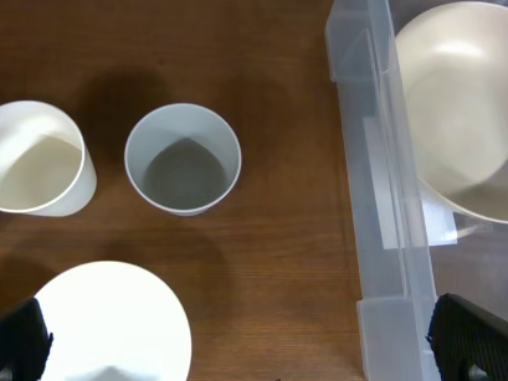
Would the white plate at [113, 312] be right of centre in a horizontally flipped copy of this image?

yes

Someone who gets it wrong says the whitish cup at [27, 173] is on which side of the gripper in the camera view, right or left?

right

